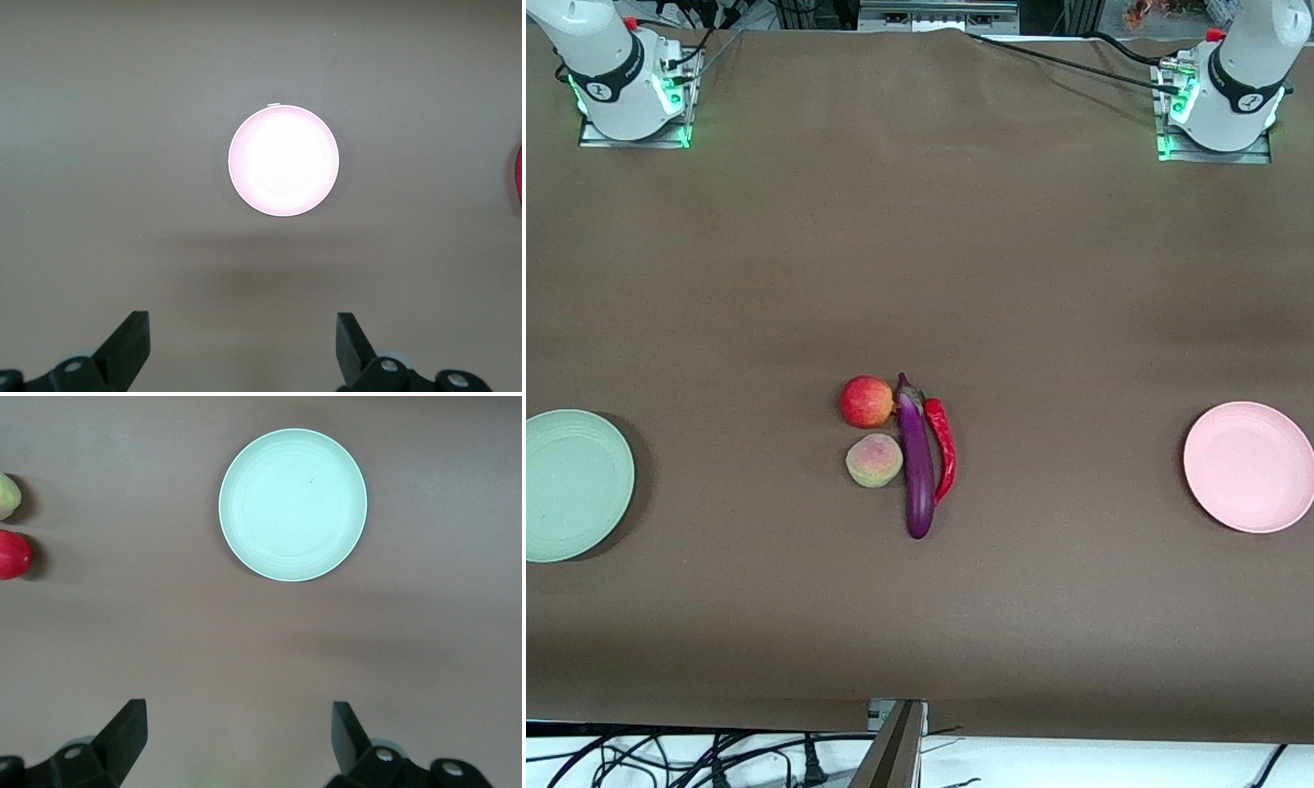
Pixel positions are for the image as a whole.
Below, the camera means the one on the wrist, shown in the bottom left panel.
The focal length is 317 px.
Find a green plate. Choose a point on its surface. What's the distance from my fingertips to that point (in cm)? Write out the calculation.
Where the fingertips would meet: at (242, 708), depth ≈ 16.4 cm
Green plate: at (293, 503), depth ≈ 49.8 cm
Forward = object depth - fingertip depth = 49.8 - 16.4 = 33.4 cm
Right of the fingertips ≈ 5.8 cm
Down from the fingertips ≈ -20.0 cm
Distance = √(forward² + right² + down²) = √(33.4² + 5.8² + (-20.0)²) = 39.4 cm
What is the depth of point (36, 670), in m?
0.581
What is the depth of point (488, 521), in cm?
50.5
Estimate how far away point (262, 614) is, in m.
0.549
